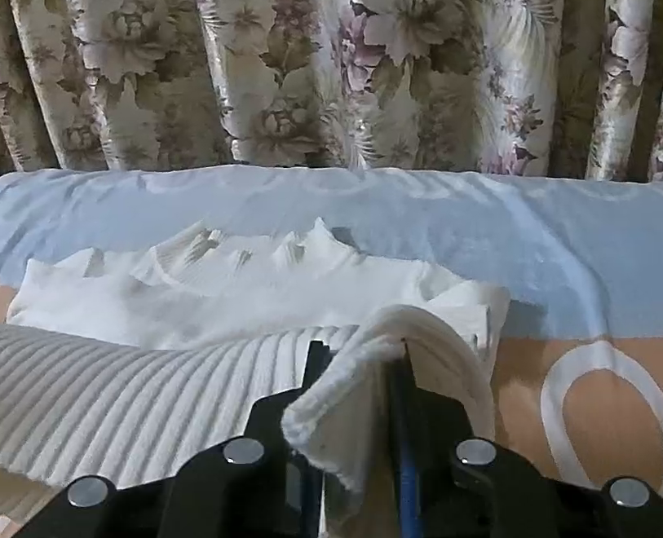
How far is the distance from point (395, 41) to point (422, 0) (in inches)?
3.22

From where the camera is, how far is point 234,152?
2.563ft

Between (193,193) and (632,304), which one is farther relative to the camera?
(193,193)

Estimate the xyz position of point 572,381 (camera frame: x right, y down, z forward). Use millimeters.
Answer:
(162, 79, 309)

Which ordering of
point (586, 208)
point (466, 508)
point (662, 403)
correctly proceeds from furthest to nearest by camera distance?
point (586, 208) → point (662, 403) → point (466, 508)

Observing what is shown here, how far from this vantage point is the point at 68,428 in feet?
0.406

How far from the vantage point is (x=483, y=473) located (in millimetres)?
72

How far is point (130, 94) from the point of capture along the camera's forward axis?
72.5 cm

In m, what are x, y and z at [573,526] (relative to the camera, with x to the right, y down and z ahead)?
(0.037, 0.041, 0.064)

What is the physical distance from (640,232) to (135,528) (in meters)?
0.481

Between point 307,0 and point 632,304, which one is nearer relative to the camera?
point 632,304

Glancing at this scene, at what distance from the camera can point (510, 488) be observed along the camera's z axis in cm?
6.8

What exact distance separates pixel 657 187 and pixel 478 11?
32.8 cm

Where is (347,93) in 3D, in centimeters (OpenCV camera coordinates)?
(2.1, -23.3, 64.0)

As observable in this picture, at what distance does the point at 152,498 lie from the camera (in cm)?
7.3

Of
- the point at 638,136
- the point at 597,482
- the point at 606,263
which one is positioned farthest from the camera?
the point at 638,136

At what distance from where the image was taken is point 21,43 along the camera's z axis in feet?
2.356

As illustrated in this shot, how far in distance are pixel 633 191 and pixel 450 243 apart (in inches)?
9.01

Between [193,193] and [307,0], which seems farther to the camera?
[307,0]

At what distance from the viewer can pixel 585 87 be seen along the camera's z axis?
61.7cm

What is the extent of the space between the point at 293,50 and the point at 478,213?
1.385ft

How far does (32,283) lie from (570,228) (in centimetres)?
51.6

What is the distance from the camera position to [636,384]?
0.295 m
